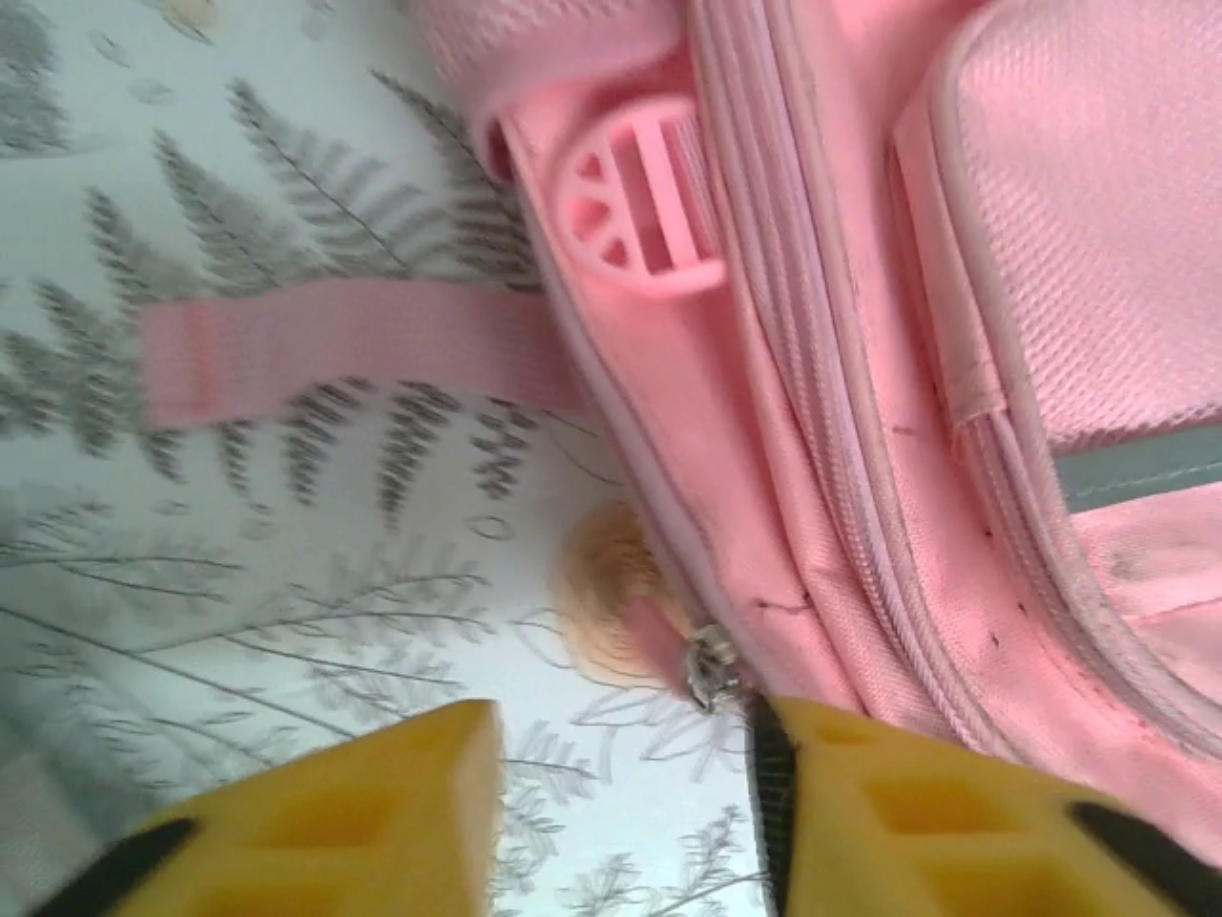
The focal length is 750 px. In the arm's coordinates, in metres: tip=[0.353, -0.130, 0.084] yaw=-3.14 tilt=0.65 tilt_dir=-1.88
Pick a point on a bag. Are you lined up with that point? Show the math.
Bag: at (881, 262)
Where the gripper would land if lowered vertically: (558, 672)
Error right in the picture ≈ 0.045 m
Error up in the picture ≈ 0.070 m
Picture right, in the arm's axes = (cos(yaw), sin(yaw)) = (cos(-3.14), sin(-3.14)) = (-1.000, -0.002)
Picture up, in the arm's axes = (-sin(yaw), cos(yaw)) = (0.002, -1.000)
Move = error right · picture right + error up · picture up = 0.045 · (-1.000, -0.002) + 0.070 · (0.002, -1.000) = (-0.045, -0.070) m
New position = tip + move = (0.353, -0.130) + (-0.045, -0.070) = (0.308, -0.200) m
Length of the move = √((-0.045)² + (-0.070)²) = 0.083 m
Lined up (within 0.02 m)? 0.083 ≥ 0.02, so no
